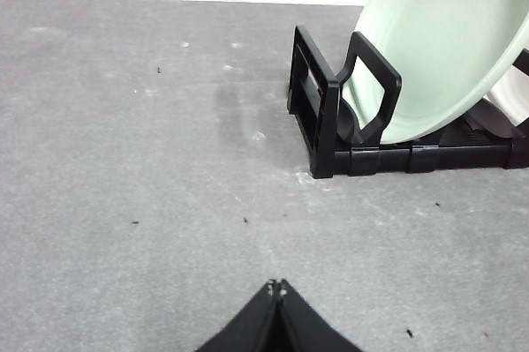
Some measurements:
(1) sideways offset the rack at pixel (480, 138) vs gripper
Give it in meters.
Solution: 0.184 m to the right
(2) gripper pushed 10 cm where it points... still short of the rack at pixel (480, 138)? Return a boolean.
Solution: True
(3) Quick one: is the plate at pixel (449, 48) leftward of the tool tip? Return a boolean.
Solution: False
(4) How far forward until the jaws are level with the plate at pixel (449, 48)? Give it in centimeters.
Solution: 21.6 cm
